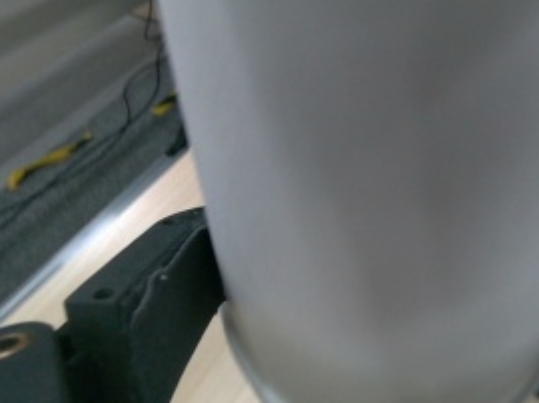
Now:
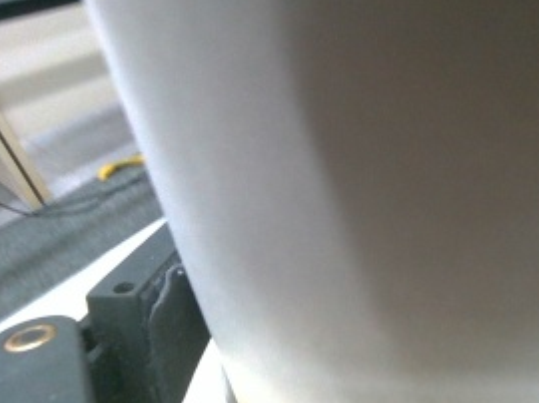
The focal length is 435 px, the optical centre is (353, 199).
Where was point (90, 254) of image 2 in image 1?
[17, 276]
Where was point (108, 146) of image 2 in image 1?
[14, 147]
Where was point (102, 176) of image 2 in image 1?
[13, 184]
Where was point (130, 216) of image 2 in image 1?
[55, 225]
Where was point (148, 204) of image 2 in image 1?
[73, 207]
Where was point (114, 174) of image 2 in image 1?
[26, 180]
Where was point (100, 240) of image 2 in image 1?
[26, 258]
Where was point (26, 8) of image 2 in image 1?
out of view
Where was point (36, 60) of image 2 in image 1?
out of view
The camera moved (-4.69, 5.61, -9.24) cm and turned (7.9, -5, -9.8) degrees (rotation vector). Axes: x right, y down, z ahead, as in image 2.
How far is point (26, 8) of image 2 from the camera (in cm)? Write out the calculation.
Match in image 1: out of view, so can't triangulate
Estimated depth ≈ 84.5 cm
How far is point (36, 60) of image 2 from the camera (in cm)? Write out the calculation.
Match in image 1: out of view, so can't triangulate
Estimated depth ≈ 122.7 cm
